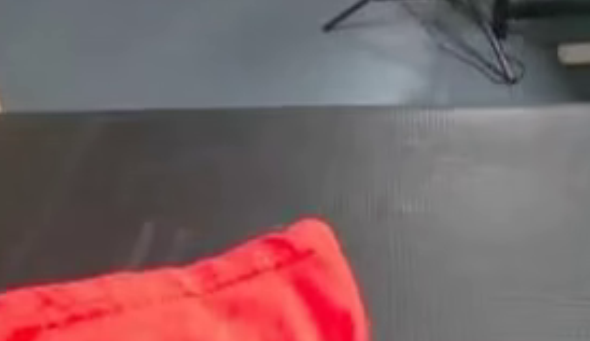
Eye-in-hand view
Input: Which object lies further away from the lens, point <128, 3> or the point at <220, 326>?
Output: point <128, 3>
Input: I want to know how far point <197, 100> is from the point at <220, 326>. [inches] Leave out the unit.
Output: 71.8
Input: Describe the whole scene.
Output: A bright red piece of fabric with a stitched seam lies in the lower left, over a dark grey surface with fine ridges. Beyond the surface's edge is a smooth grey-blue area, with thin black legs and a cable near the top right.
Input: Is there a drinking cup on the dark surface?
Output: No, there is no cup on the dark surface.
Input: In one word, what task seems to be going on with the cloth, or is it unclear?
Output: Unclear
